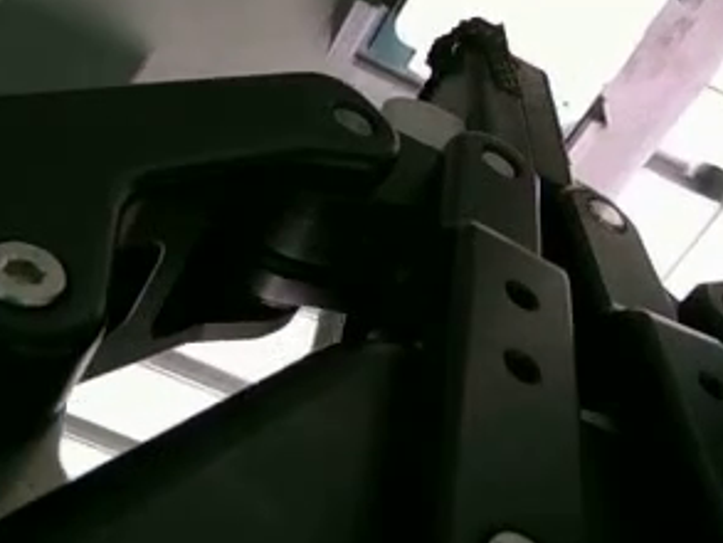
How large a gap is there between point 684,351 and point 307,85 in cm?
5.3

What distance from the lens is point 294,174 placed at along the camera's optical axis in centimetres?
10.7

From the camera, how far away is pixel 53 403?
0.260 feet

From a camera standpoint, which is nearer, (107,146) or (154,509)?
(154,509)

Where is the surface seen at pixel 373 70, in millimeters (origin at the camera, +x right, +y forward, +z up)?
(3, 196, 41)

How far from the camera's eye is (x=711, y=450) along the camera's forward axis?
0.086 m

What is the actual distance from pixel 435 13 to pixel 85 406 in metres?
0.169

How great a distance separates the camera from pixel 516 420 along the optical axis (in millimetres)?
80

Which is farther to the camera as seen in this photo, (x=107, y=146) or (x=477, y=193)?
(x=477, y=193)

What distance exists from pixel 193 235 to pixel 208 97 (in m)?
0.015

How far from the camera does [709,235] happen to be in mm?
234

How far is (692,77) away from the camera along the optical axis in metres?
0.202

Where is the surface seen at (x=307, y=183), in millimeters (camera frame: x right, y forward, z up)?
(-6, 109, 10)

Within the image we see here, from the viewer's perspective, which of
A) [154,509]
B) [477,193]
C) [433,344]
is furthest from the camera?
[477,193]

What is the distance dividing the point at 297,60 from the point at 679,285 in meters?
0.111

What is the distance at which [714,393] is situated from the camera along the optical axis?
98mm

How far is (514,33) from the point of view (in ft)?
0.601

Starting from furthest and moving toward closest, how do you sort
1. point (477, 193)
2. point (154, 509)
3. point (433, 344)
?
point (477, 193)
point (433, 344)
point (154, 509)

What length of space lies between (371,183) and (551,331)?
31mm

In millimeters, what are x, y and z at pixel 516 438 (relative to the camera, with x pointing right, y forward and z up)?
(12, 78, -13)

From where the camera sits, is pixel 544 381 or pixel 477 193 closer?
pixel 544 381

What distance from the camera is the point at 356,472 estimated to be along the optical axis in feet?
0.257

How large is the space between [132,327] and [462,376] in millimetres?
39
